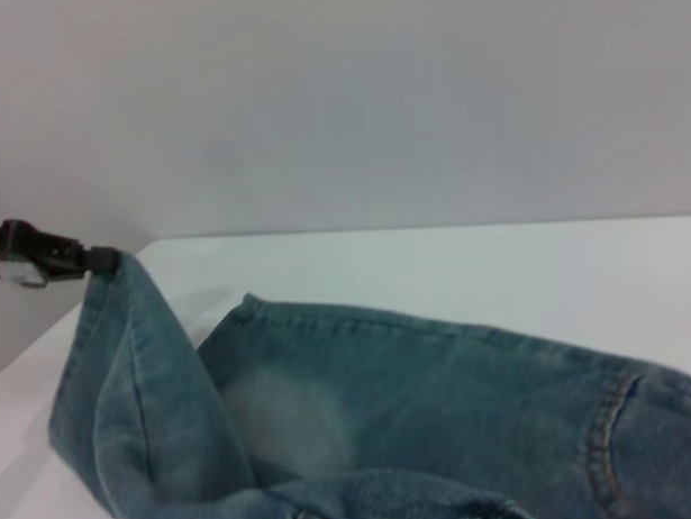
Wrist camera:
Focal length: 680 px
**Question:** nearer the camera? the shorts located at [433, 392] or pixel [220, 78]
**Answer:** the shorts located at [433, 392]

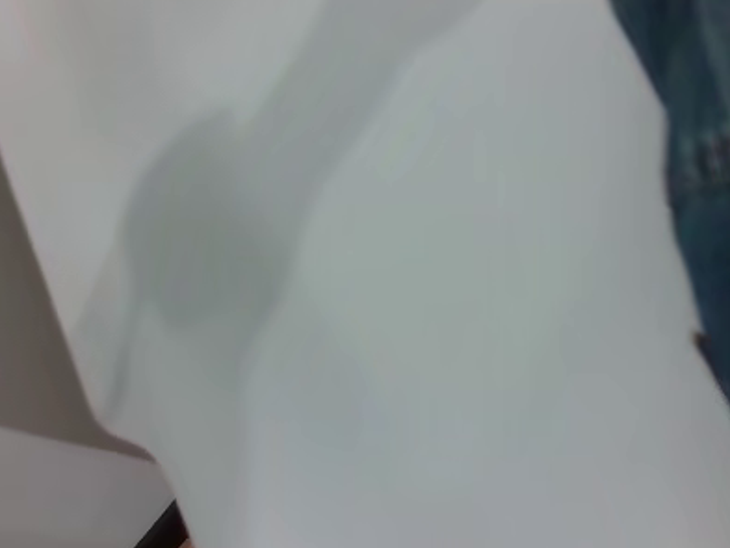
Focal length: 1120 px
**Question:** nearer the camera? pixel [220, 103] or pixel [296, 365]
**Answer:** pixel [296, 365]

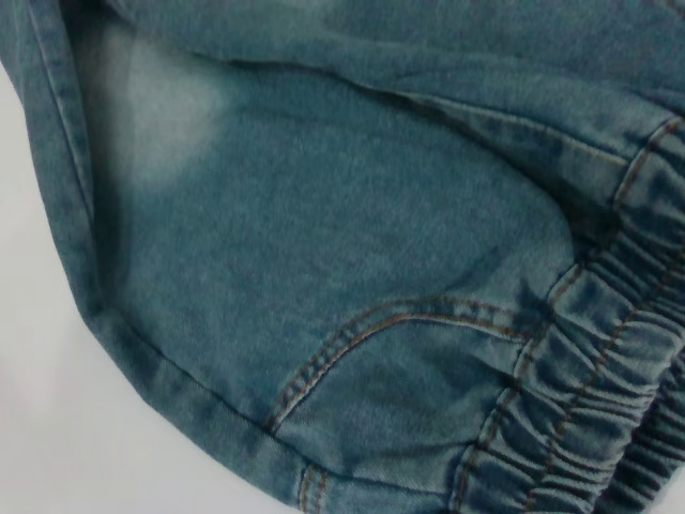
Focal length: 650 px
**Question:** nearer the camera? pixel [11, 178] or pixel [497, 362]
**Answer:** pixel [497, 362]

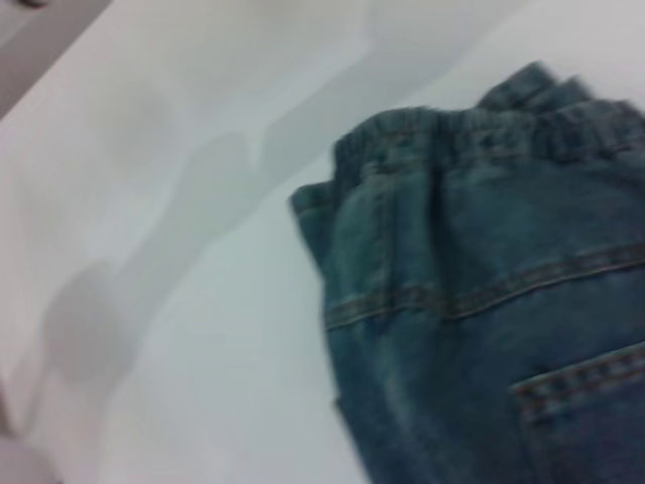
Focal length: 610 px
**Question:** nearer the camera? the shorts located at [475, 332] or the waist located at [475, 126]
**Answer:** the shorts

